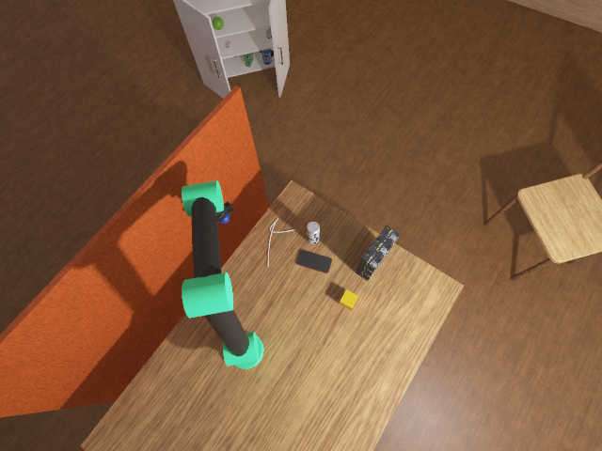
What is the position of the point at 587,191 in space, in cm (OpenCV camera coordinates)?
(157.0, -18.8, 207.5)

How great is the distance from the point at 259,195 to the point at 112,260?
0.937 meters

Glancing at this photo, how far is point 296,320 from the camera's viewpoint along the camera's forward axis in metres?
1.494

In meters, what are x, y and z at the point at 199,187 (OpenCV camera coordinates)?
(-0.316, -0.119, 1.183)

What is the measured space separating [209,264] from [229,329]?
0.736ft

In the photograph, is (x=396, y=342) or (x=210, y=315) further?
(x=396, y=342)

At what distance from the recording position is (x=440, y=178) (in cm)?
264.0

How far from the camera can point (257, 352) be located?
1332mm

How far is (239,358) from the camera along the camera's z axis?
4.239ft

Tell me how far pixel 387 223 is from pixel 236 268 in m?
1.285

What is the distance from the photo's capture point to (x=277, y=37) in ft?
8.157

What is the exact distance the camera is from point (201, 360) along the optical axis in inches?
57.01

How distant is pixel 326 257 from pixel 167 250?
0.654m

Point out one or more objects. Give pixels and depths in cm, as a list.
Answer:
- can [312,232]: 148.7 cm
- block [348,300]: 146.5 cm
- phone [314,261]: 157.3 cm
- box [376,253]: 136.6 cm

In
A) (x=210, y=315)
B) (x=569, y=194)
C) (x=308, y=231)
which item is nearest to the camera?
(x=210, y=315)

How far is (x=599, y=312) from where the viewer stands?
2281mm

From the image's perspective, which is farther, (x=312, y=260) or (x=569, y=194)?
(x=569, y=194)

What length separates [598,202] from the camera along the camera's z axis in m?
2.049
